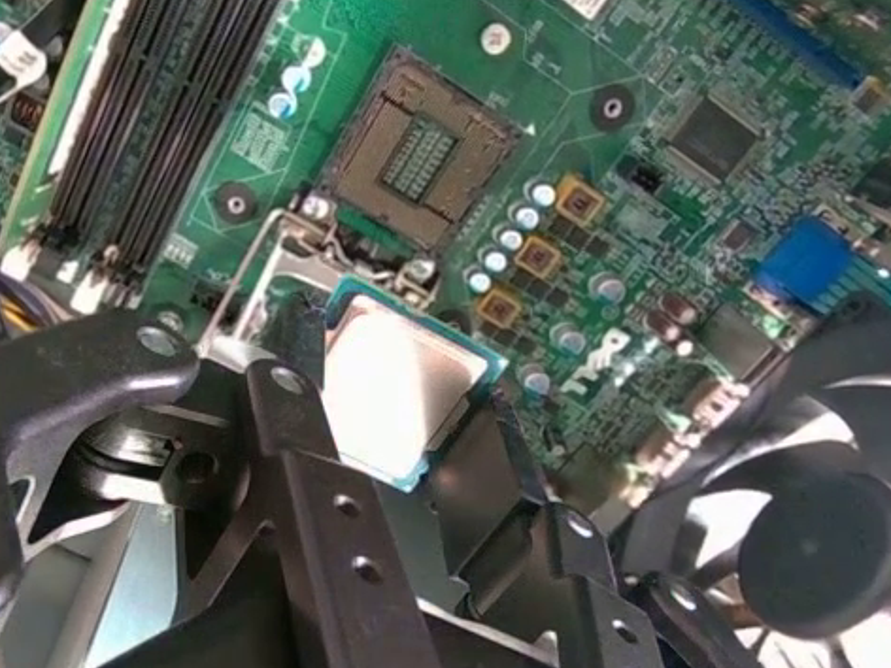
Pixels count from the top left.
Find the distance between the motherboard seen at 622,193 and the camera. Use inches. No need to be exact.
8 inches
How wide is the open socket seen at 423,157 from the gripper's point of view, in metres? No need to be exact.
0.04 metres
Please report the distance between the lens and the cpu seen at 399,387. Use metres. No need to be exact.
0.15 metres
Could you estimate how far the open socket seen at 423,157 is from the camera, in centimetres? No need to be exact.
21 centimetres
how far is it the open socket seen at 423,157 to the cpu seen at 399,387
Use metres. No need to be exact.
0.09 metres
